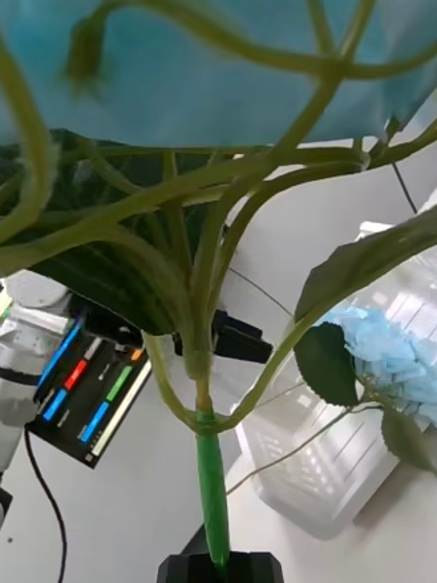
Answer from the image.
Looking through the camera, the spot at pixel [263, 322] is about 2.4 meters away.
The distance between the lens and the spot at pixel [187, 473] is 2.7 meters.
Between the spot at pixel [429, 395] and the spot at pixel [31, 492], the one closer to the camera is the spot at pixel [429, 395].
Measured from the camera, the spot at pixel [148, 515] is 2.7 meters away.
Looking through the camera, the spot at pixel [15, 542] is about 2.6 meters away.
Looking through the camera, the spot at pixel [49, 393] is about 1.9 meters away.
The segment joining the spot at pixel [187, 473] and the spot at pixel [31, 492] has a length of 0.8 meters.
